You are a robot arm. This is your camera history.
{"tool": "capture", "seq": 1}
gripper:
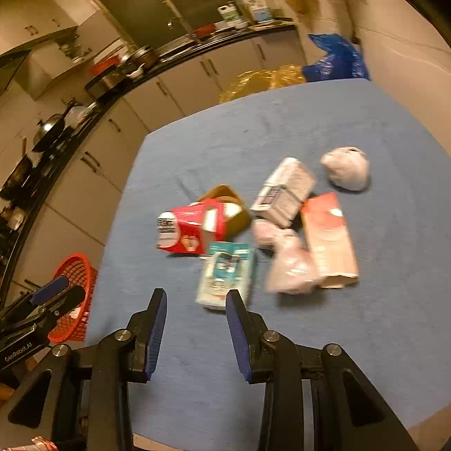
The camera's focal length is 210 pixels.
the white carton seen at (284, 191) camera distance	0.218 m
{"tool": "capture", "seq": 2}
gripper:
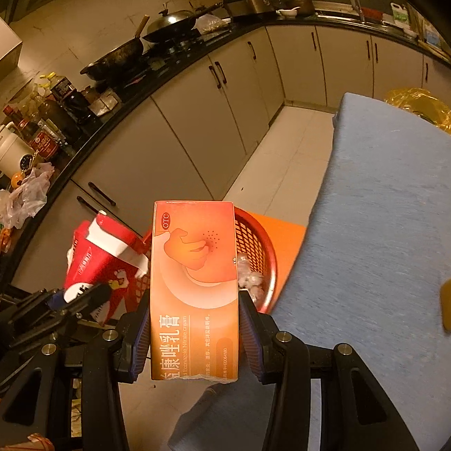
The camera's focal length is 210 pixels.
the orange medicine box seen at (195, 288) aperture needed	0.045 m
